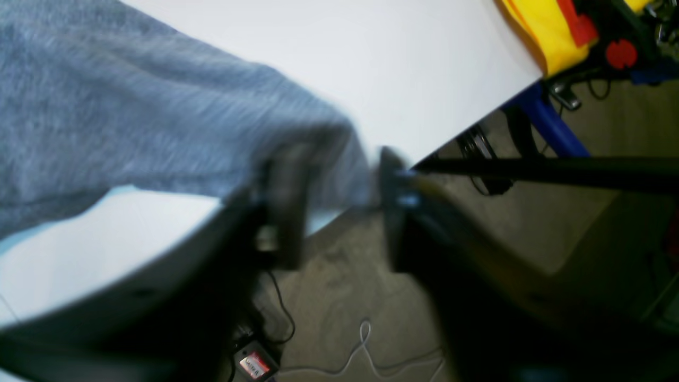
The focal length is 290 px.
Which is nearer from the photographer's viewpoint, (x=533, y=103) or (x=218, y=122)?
(x=218, y=122)

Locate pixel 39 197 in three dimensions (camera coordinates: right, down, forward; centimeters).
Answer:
(-15.4, 0.3, 14.6)

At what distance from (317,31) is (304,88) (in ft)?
0.12

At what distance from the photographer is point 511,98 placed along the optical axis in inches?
8.33

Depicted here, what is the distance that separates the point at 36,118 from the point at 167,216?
0.08m

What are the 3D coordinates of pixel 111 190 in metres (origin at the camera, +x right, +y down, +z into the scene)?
(-0.119, 0.000, 0.150)

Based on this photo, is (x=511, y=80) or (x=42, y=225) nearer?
(x=42, y=225)

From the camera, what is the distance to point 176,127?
0.15 m

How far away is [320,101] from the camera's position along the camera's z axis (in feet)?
0.58

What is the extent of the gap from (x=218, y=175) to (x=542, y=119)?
285 millimetres

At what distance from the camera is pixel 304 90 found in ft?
0.57

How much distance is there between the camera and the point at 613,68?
216 millimetres

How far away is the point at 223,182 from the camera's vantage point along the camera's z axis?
0.16 meters

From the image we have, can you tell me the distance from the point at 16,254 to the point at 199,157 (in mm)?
105

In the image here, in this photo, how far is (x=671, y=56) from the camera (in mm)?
191

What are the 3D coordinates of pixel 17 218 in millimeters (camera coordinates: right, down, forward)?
(-164, 14, 144)

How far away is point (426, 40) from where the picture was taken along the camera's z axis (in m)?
0.19

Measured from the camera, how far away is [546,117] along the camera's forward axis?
0.882 ft

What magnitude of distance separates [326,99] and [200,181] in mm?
87

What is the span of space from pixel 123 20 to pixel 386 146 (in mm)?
161
